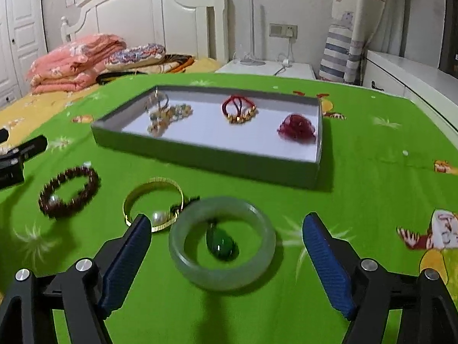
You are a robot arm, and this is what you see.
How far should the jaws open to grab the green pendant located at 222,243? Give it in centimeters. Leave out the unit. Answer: 2.0
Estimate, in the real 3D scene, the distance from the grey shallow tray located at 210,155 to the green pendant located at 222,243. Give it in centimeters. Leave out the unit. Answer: 9.3
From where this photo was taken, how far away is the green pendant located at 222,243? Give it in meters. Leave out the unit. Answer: 0.166
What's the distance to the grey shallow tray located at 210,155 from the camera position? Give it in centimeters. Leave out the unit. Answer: 23.1
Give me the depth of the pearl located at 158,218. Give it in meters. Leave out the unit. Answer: 0.184
